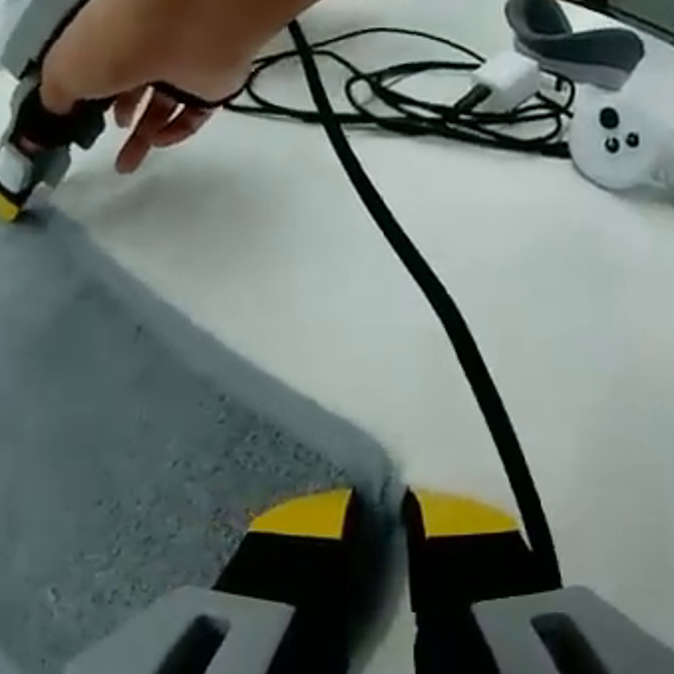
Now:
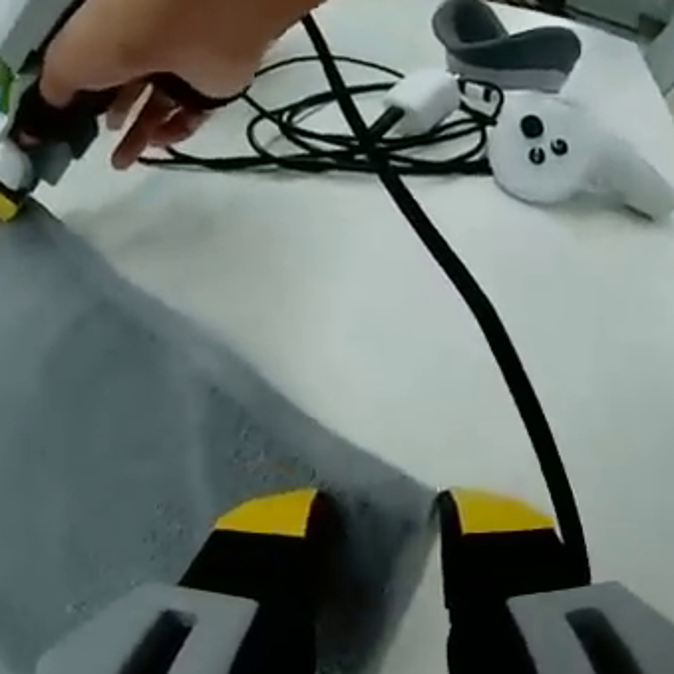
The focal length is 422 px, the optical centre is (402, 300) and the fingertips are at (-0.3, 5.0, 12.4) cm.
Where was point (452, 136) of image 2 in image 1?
[531, 118]
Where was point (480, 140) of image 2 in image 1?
[556, 125]
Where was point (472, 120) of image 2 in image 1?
[547, 106]
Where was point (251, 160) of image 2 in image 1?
[349, 116]
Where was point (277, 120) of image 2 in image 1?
[372, 82]
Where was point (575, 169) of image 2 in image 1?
[643, 162]
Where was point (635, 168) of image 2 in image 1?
out of view
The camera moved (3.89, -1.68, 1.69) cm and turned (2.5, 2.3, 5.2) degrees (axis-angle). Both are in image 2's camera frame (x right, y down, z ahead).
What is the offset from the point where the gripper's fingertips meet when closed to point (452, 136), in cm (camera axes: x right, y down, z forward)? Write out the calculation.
Same point in image 1: (531, 118)
Lens distortion: too large to triangulate
Depth ~ 27.8 cm
Right of the camera ~ 3.5 cm
Down from the camera ~ -11.5 cm
From the fingertips = (right, down, depth) - fingertips = (3.5, -11.5, 27.8) - (-0.3, 5.0, 12.4) = (3.8, -16.5, 15.4) cm
Between the fingers? no
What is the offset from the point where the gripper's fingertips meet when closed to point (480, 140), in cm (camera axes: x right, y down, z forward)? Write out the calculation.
Same point in image 1: (556, 125)
Lens distortion: too large to triangulate
Depth ~ 28.7 cm
Right of the camera ~ 5.7 cm
Down from the camera ~ -11.6 cm
From the fingertips = (right, down, depth) - fingertips = (5.7, -11.6, 28.7) - (-0.3, 5.0, 12.4) = (6.0, -16.6, 16.3) cm
Between the fingers? no
